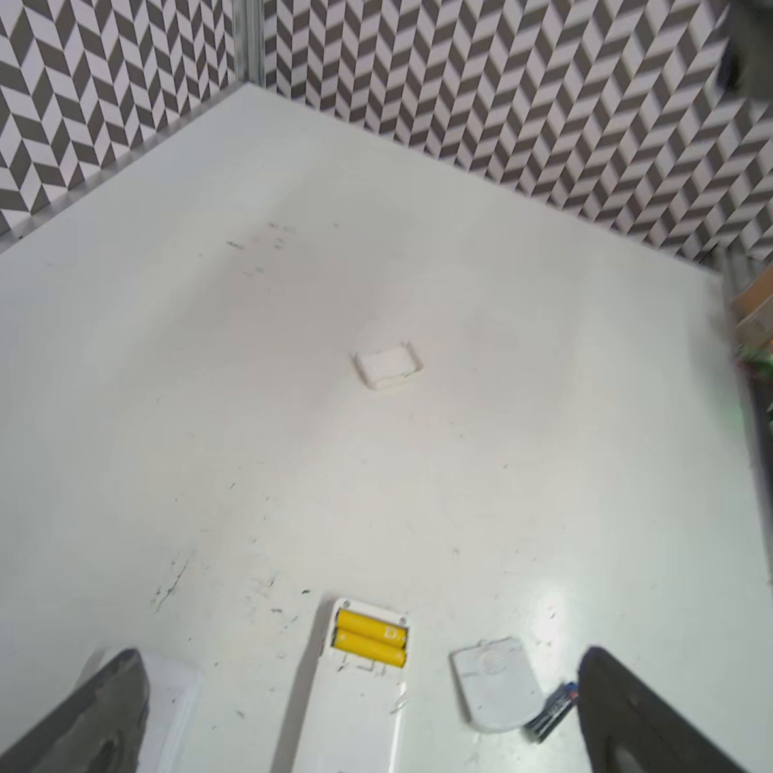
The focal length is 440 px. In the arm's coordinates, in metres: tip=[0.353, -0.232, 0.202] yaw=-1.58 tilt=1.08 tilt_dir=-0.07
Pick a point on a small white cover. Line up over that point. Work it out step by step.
Small white cover: pixel (387, 367)
Spot straight below the gripper: (312, 718)
Offset right in the image ≈ 0.059 m
Offset up in the image ≈ 0.242 m
Image right, in the arm's axes = (cos(yaw), sin(yaw)) = (cos(-1.58), sin(-1.58)) = (-0.009, -1.000)
Image up, in the arm's axes = (-sin(yaw), cos(yaw)) = (1.000, -0.009)
Move = offset right × image right + offset up × image up = 0.059 × (-0.009, -1.000) + 0.242 × (1.000, -0.009) = (0.241, -0.061) m
Target = tip + move = (0.353, -0.232) + (0.241, -0.061) = (0.594, -0.293) m
Length of the move = √(0.241² + (-0.061)²) = 0.249 m
Lined up before the move (within 0.02 m)? 0.249 ≥ 0.02, so no
